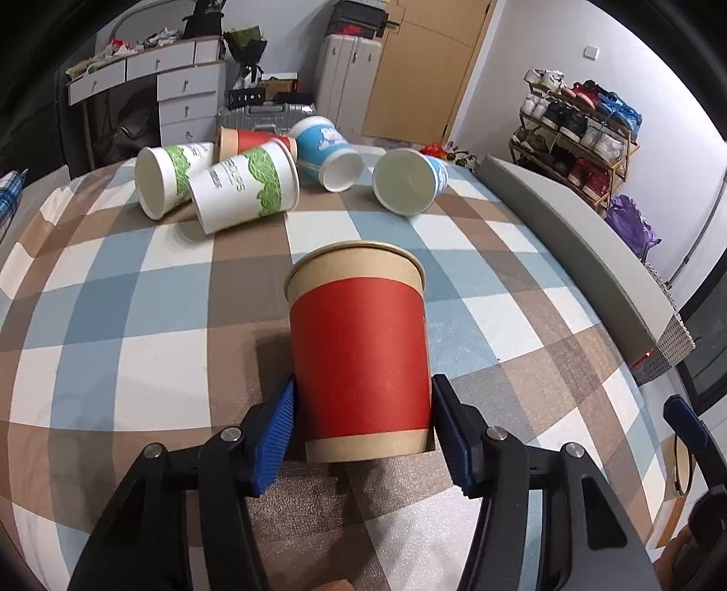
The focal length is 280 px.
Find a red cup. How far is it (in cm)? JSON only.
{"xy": [359, 355], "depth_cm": 9.8}
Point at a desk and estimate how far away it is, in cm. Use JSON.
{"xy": [136, 318], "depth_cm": 15.6}
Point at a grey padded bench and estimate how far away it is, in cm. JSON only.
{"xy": [568, 227], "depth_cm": 31.7}
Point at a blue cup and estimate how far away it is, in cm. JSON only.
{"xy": [325, 152], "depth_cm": 27.8}
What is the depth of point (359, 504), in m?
0.123
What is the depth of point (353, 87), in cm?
114.2
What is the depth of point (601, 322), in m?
0.282
